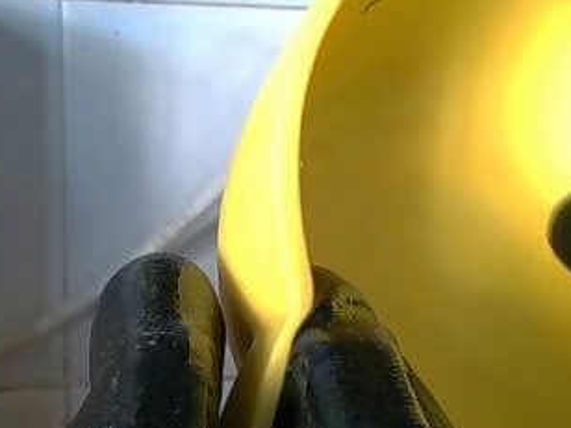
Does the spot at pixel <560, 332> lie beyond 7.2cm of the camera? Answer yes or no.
Yes

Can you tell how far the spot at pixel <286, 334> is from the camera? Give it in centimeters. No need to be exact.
8cm

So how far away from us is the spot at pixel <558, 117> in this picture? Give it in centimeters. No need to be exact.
18cm

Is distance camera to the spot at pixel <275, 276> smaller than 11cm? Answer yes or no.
Yes

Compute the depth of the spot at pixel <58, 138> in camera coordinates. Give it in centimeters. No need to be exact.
44cm

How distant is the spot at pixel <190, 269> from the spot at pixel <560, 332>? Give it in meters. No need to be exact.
0.11m

